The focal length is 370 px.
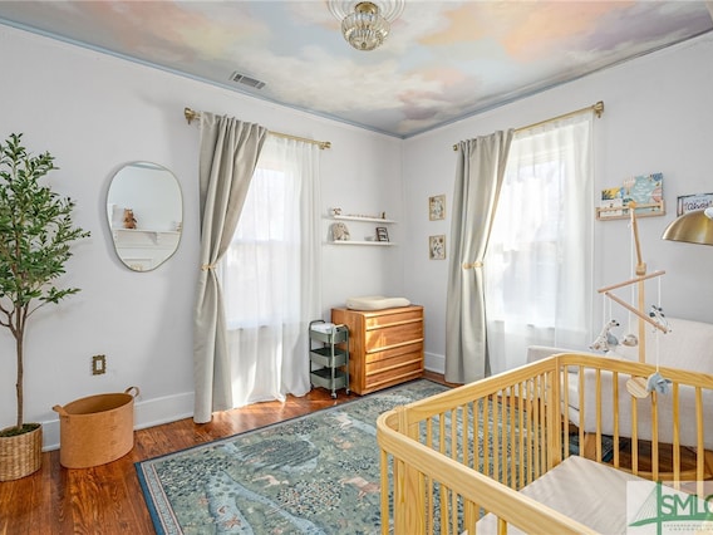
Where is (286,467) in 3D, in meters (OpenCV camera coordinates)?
(-0.40, 1.13, 2.12)

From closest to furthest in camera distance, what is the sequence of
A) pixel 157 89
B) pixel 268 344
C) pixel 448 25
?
pixel 448 25 < pixel 157 89 < pixel 268 344

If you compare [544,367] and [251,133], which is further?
[251,133]

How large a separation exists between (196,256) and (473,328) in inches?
95.6

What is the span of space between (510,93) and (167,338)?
3374mm

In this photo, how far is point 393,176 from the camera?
13.8 ft

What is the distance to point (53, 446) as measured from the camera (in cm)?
234

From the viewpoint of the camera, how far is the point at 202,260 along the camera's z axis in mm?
2777

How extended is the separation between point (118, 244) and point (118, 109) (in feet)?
3.02

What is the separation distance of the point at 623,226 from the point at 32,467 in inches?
157

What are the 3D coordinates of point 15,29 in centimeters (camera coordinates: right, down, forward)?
(-202, -141, 221)

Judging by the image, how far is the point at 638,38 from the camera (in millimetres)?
2386

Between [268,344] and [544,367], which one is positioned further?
[268,344]

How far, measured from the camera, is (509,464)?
2.14 meters

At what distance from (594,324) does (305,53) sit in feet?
9.30

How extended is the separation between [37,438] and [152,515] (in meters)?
0.95

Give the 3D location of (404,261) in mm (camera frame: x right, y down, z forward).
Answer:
(548, -65, 4270)

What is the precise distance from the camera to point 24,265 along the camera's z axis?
199 centimetres

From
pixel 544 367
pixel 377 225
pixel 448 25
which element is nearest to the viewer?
pixel 544 367

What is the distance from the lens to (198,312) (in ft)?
9.04

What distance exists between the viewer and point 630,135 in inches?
104

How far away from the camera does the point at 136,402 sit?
2622 millimetres
